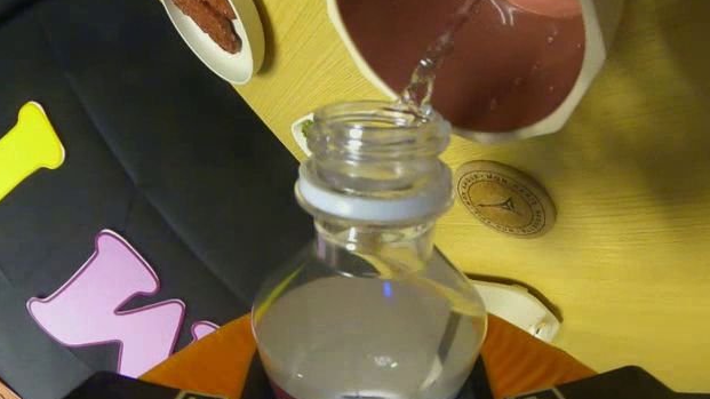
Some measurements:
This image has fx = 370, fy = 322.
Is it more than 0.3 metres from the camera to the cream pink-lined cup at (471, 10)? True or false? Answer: False
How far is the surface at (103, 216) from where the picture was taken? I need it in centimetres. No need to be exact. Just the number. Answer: 55
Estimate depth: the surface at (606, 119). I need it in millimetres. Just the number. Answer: 168
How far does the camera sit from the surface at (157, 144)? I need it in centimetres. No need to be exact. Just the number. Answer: 59
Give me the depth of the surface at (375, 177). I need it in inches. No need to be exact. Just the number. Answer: 3
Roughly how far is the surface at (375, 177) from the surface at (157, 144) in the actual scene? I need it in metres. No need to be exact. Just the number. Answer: 0.62
